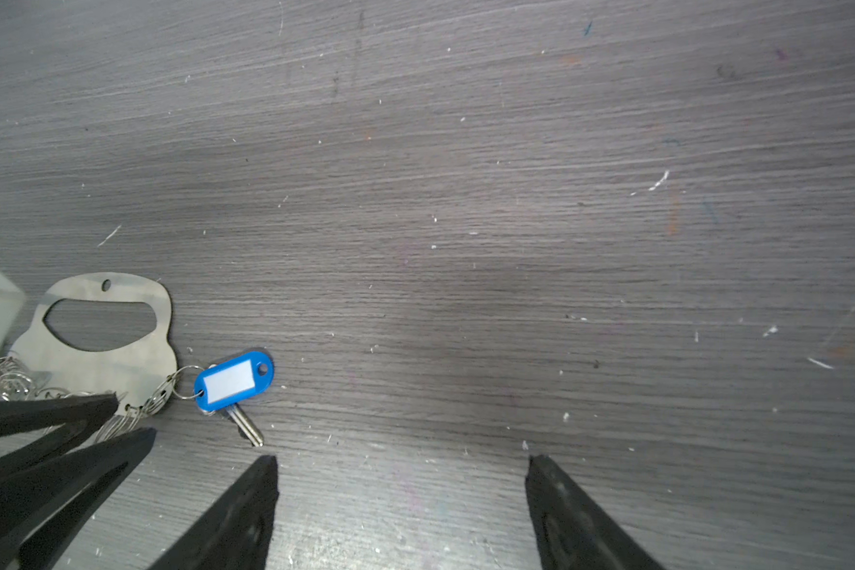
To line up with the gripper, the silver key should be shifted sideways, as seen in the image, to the right.
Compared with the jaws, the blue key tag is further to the left in the image.
